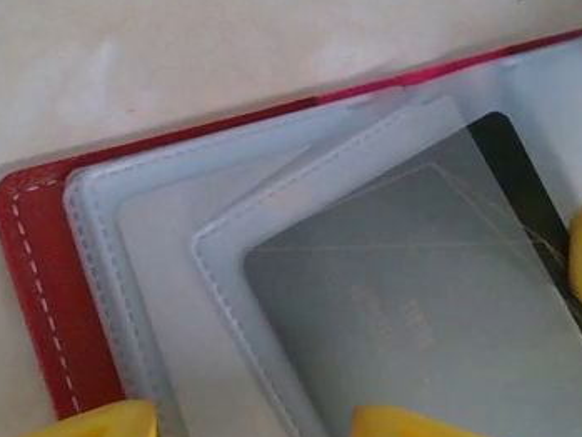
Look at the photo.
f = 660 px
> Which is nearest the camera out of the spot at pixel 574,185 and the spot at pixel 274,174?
The spot at pixel 274,174.
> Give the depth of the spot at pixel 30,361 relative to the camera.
0.096 m.
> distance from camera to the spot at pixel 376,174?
0.117 m.
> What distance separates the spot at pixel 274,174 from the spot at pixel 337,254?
0.017 m.
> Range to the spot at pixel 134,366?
0.099 m.
